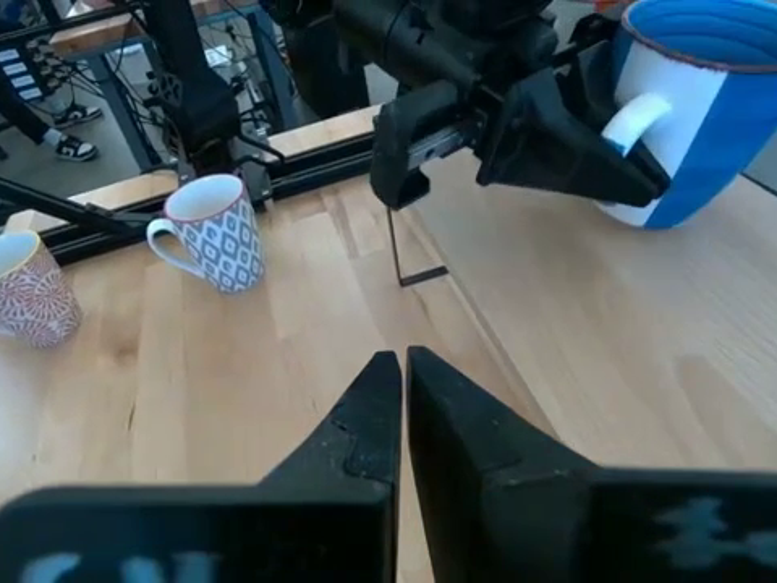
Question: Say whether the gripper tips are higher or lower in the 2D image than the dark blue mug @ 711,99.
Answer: In the 2D image, the gripper tips appear lower than the dark blue mug @ 711,99.

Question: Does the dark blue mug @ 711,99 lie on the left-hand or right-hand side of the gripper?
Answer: The answer is right.

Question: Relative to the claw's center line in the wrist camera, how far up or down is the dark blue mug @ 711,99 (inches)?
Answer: 2.1 inches up relative to the gripper axis.

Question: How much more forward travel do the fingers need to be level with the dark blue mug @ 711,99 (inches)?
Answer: The dark blue mug @ 711,99 is 6.1 inches ahead.

